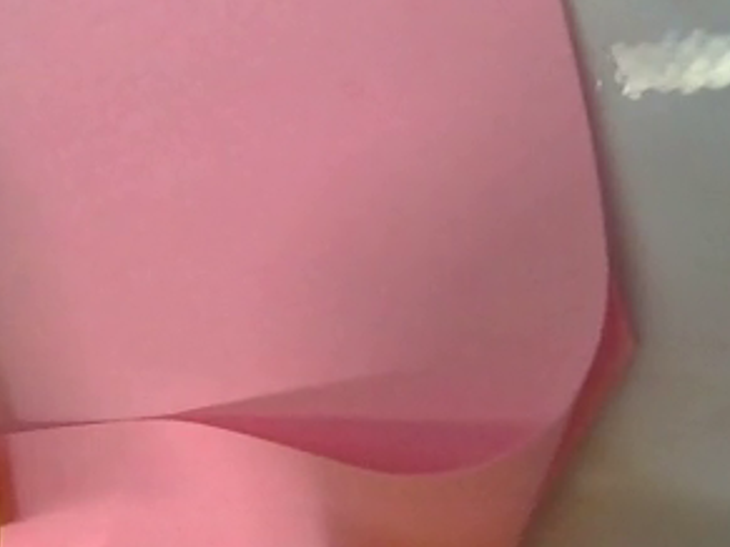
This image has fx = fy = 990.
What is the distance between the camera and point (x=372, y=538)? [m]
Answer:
0.086
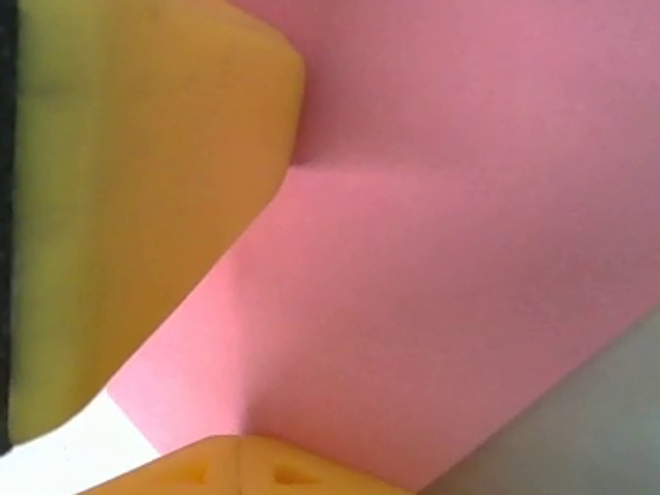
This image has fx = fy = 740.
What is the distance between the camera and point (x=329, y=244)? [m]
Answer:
0.079
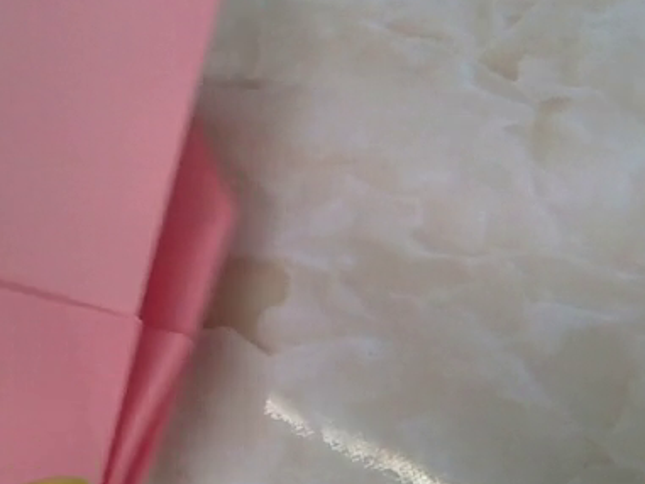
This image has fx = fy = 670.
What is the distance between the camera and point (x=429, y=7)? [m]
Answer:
0.222
